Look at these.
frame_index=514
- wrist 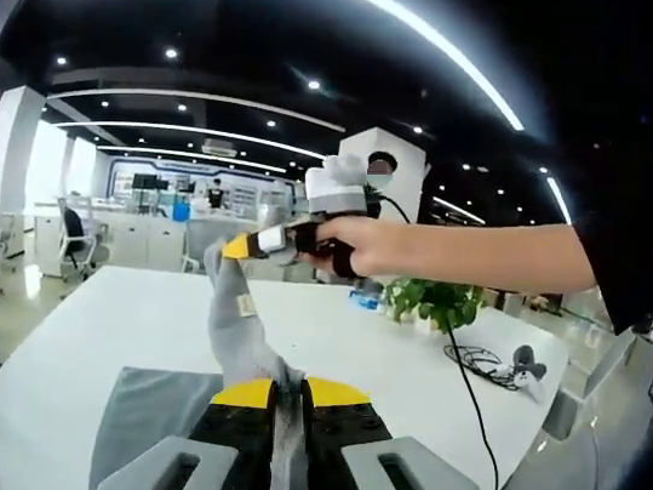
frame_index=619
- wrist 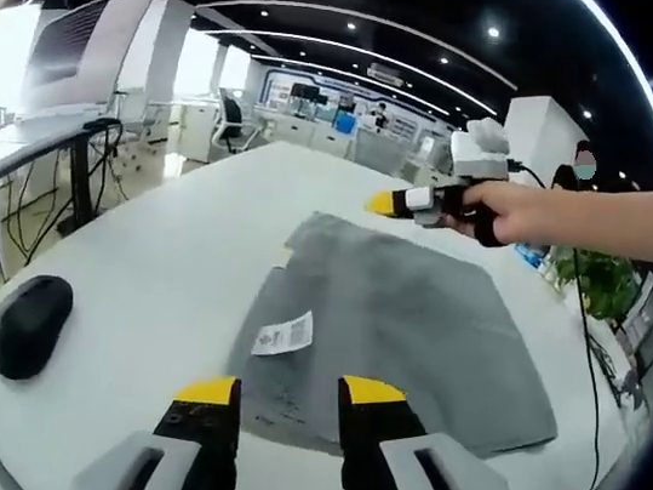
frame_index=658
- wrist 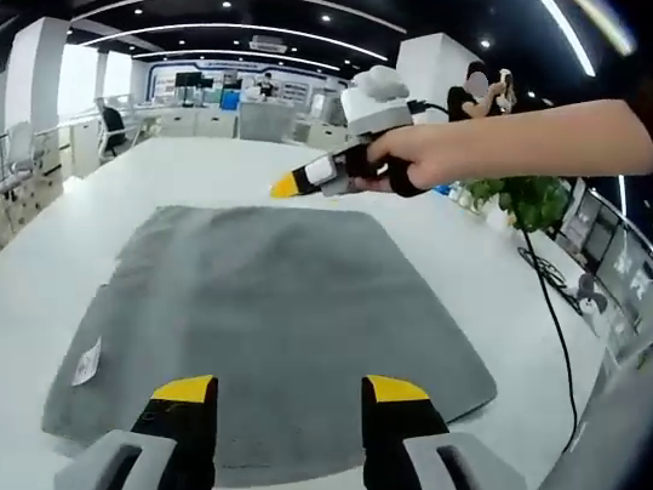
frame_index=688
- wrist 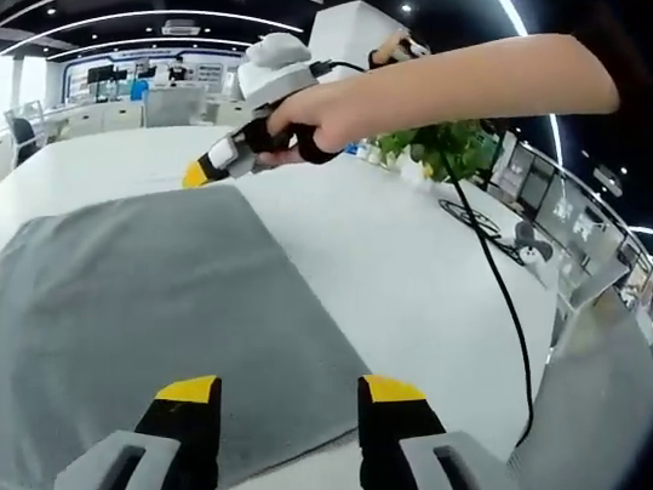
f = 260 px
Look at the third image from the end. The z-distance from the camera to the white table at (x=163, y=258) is 21.7 centimeters.
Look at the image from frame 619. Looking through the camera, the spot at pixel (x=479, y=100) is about 396.7 centimeters away.
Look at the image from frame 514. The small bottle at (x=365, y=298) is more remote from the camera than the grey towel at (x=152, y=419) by 86.1 centimeters.
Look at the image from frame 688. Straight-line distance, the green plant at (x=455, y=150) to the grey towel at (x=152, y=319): 76.0 centimeters.
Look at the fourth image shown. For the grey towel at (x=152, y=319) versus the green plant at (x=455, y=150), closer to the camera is the grey towel.
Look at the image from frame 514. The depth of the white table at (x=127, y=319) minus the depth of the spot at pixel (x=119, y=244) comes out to -155.3 centimeters.
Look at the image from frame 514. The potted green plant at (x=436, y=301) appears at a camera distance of 80.5 centimeters.
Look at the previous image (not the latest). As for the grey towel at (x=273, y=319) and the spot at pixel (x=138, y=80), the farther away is the spot at pixel (x=138, y=80).
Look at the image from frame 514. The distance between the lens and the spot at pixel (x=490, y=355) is 75.6 centimeters.
